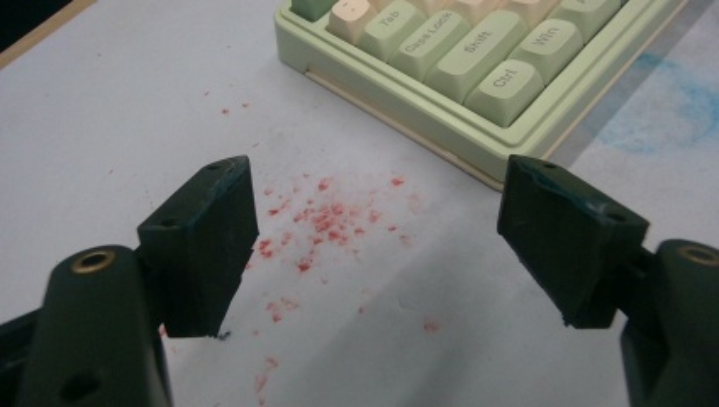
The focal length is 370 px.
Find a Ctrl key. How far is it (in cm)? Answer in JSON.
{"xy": [512, 85], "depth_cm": 12.3}
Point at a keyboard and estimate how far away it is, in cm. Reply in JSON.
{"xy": [482, 73], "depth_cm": 13.2}
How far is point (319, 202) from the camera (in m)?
0.156
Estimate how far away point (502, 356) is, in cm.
11.1
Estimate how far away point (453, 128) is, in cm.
13.1
